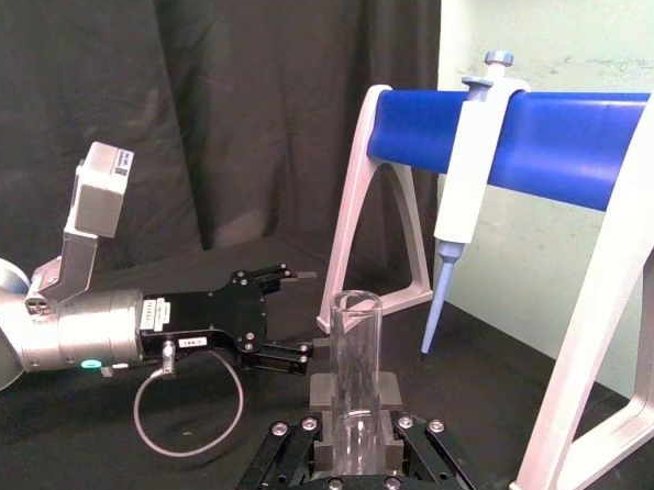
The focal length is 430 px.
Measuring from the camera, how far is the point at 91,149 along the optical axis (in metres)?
0.245

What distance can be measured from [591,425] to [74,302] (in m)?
0.436

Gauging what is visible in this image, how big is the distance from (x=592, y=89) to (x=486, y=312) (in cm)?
47.3

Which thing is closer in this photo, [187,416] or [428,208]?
[187,416]

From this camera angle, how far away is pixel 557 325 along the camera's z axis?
79.1cm

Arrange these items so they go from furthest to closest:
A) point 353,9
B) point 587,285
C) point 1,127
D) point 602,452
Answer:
point 353,9 → point 1,127 → point 602,452 → point 587,285

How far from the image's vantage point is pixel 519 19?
2.287 feet

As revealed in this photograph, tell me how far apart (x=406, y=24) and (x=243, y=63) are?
294 millimetres

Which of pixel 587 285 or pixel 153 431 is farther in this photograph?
pixel 153 431

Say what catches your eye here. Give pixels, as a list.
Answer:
- upright test tube (354,343)

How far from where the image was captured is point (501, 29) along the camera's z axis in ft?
2.380

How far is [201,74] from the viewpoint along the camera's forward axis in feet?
2.234

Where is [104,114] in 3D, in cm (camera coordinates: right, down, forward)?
(-32.4, -19.0, 62.6)

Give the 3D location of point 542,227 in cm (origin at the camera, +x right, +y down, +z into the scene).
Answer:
(37.9, -3.0, 76.4)

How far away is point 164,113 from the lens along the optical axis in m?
0.665

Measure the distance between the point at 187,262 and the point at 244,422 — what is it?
400mm

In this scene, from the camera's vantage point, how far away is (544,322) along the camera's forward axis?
81.4 centimetres

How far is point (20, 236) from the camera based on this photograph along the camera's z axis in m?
0.626
